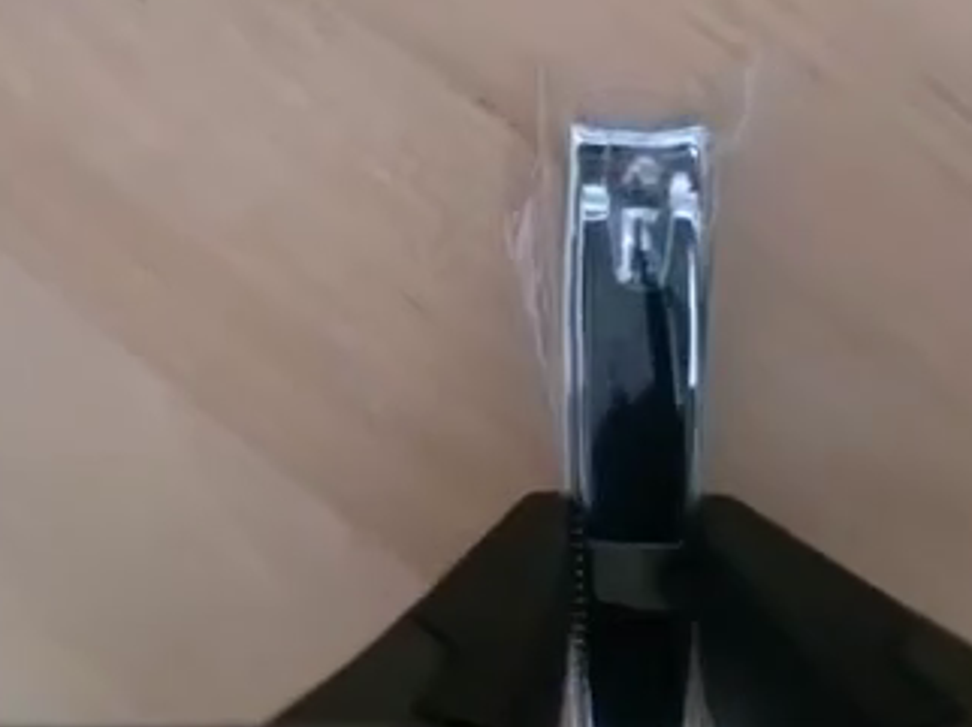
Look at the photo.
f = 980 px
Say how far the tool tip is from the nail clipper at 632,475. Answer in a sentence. The nail clipper at 632,475 sits 15 millimeters from the gripper's fingertips.
